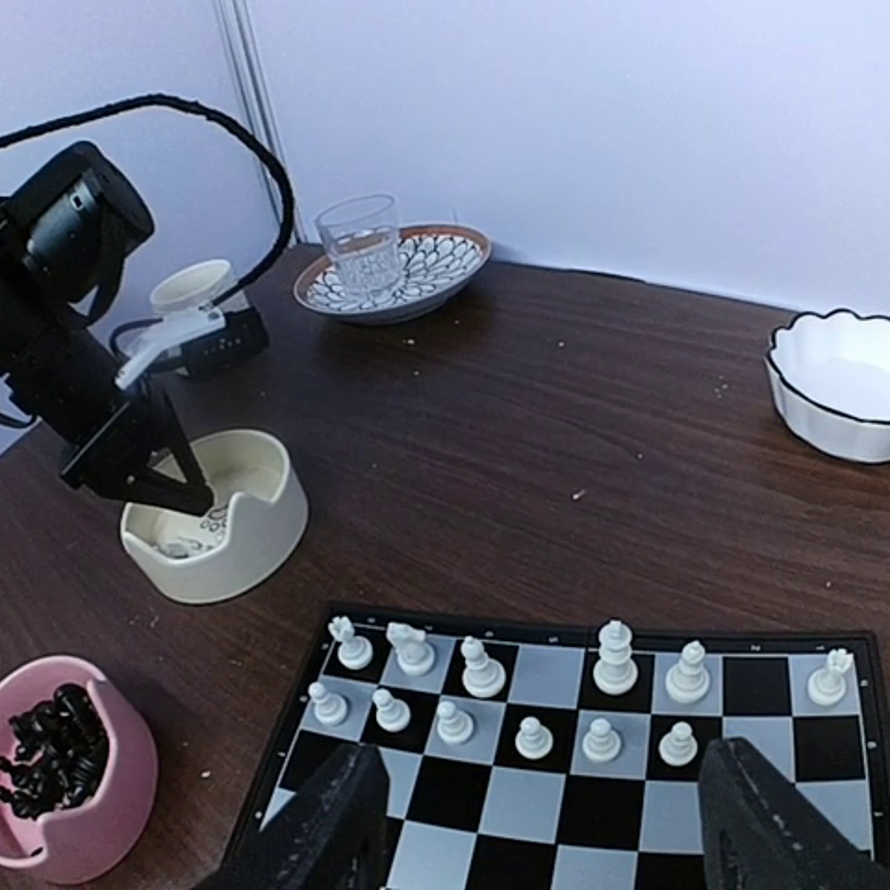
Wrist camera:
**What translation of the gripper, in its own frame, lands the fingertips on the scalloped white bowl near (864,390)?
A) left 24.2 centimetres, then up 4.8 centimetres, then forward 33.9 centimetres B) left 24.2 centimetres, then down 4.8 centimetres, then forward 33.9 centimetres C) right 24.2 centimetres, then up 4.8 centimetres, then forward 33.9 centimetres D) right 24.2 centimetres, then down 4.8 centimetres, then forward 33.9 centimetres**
D)

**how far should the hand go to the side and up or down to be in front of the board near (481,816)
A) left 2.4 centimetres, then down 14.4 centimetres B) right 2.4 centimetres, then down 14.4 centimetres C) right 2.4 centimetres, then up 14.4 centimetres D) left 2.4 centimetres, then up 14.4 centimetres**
A)

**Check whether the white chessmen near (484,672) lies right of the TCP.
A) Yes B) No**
B)

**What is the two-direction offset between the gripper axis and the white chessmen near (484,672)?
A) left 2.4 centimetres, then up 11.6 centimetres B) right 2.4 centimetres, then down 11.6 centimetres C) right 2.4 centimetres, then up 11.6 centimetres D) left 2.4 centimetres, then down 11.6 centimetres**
D)

